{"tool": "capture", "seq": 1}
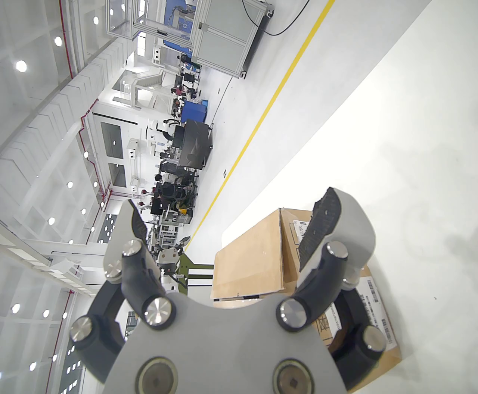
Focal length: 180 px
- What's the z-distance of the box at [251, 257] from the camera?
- about 1.1 feet
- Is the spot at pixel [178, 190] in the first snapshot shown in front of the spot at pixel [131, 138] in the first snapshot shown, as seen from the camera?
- yes
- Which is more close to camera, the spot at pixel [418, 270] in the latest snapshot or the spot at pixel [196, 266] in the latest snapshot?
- the spot at pixel [418, 270] in the latest snapshot
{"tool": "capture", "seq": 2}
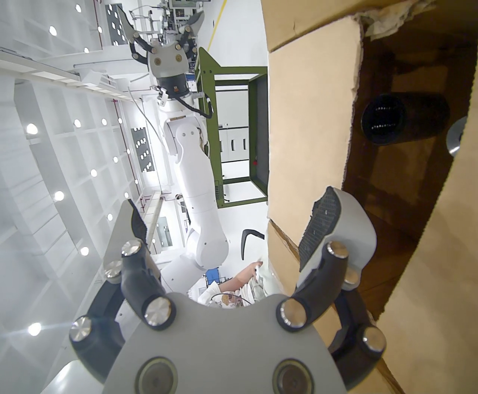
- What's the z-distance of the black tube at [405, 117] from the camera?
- about 0.5 feet
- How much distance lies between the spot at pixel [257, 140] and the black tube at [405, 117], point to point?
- about 3.3 feet
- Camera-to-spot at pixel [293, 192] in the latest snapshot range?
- about 0.7 feet
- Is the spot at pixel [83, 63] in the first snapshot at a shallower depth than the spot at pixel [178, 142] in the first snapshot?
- no
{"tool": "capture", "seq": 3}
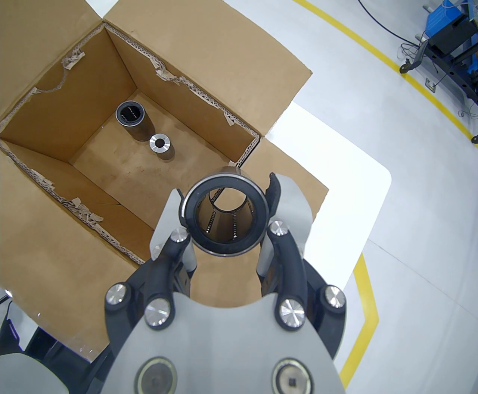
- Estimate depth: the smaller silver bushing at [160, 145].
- about 1.1 feet
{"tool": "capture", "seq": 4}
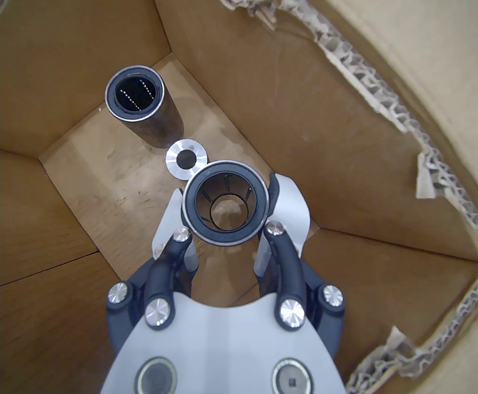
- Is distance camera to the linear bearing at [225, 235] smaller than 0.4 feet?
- yes
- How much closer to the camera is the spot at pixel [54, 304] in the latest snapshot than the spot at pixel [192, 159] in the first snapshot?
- 12.8 feet
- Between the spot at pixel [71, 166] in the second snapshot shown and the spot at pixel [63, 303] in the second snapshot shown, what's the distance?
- about 10.9 feet
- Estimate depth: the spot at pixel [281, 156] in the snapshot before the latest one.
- about 0.8 feet
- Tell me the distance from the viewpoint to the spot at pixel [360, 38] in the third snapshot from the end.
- about 0.3 feet
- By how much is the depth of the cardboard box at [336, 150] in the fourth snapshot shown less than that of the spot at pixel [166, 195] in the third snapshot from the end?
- 21.1 feet
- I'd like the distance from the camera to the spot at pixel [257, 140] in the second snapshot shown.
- about 3.7 feet
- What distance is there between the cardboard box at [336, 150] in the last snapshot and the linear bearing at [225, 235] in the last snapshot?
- about 0.3 feet
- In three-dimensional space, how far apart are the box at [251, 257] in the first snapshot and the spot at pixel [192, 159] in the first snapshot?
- about 12.8 feet
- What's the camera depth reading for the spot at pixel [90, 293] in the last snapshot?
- about 0.5 feet
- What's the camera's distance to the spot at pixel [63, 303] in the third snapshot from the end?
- about 12.7 feet
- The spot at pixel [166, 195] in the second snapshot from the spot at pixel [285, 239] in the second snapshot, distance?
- about 22.2 feet
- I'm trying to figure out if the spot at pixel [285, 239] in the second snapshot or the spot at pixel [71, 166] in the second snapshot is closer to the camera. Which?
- the spot at pixel [285, 239] in the second snapshot
